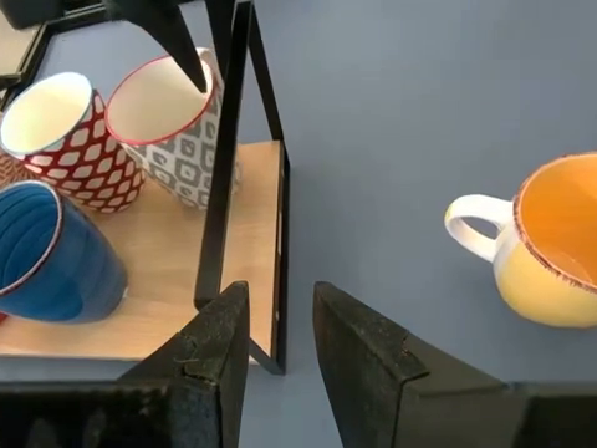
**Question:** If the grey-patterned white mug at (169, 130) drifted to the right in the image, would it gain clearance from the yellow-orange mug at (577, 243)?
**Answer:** no

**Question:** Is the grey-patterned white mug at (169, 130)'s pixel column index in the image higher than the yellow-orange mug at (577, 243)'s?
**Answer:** no

